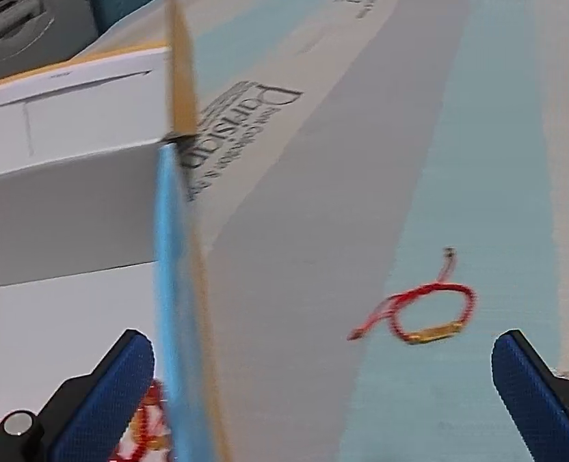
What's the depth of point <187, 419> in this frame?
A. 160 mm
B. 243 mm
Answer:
A.
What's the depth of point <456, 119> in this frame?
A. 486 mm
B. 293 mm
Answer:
A.
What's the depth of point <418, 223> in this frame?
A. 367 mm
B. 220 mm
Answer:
A.
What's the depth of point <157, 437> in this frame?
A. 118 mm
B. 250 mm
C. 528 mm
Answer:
B.
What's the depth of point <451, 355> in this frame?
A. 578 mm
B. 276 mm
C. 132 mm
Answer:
B.
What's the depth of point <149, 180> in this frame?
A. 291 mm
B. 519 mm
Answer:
A.
